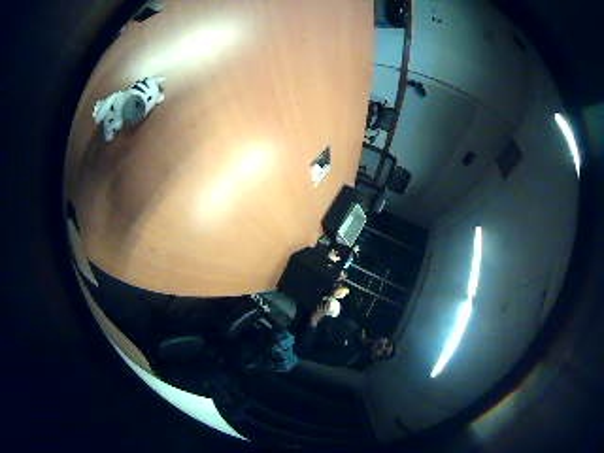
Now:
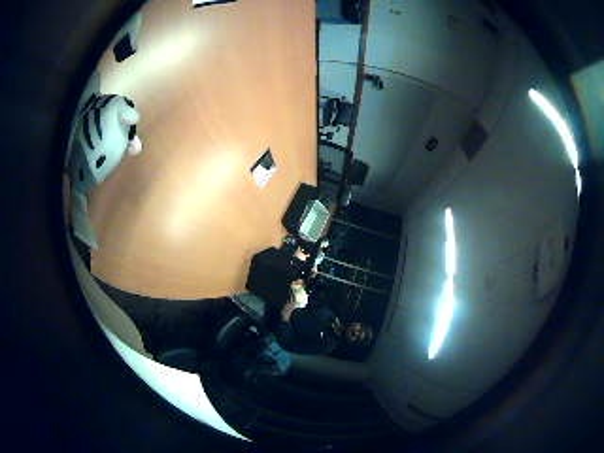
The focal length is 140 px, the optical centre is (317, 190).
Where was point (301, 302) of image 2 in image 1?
[333, 311]
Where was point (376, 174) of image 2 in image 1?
[414, 184]
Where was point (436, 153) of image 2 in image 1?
[472, 169]
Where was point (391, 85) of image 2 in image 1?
[433, 94]
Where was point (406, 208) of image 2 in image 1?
[435, 222]
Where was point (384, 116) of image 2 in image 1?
[424, 124]
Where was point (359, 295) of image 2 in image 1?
[372, 303]
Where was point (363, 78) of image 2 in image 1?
[406, 84]
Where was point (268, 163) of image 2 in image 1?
[324, 161]
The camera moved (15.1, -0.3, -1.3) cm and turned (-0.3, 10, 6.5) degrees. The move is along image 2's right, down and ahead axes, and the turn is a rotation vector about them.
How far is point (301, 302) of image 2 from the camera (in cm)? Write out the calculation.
Same point in image 1: (333, 311)
Lens distortion: too large to triangulate
Estimated depth ≈ 69.1 cm
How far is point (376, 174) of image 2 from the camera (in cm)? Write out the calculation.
Same point in image 1: (414, 184)
Lens distortion: too large to triangulate
Estimated depth ≈ 297.5 cm
